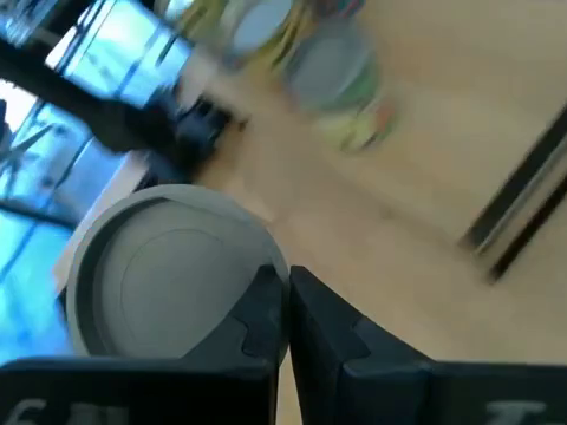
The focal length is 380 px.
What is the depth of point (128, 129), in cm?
52.0
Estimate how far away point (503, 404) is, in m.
0.04
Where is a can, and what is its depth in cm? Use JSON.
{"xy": [333, 78], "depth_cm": 26.2}
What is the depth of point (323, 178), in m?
0.51
